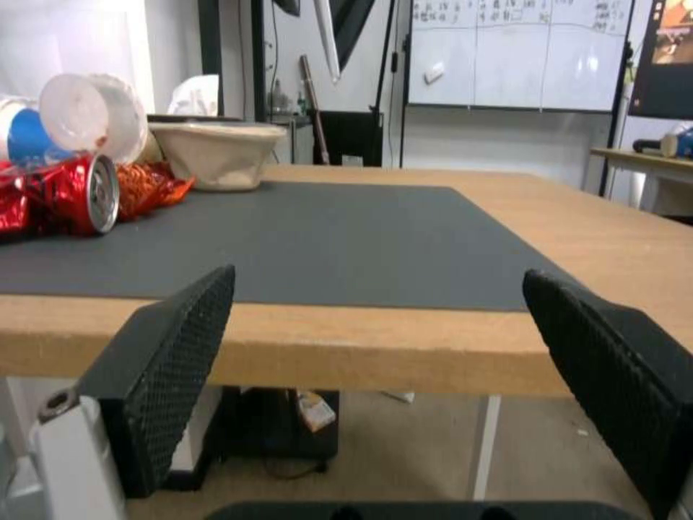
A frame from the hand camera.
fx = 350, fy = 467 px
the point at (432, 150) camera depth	2.95m.
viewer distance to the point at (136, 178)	0.40m.
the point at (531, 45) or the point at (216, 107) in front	The point at (216, 107).
